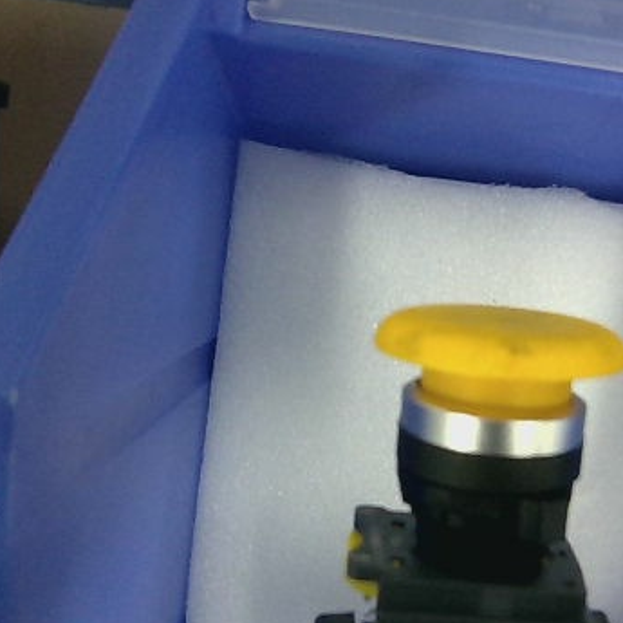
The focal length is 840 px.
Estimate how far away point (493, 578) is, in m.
0.137
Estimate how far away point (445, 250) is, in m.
0.216
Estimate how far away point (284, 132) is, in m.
0.208
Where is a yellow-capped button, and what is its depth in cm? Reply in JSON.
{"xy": [492, 360], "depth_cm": 13.3}
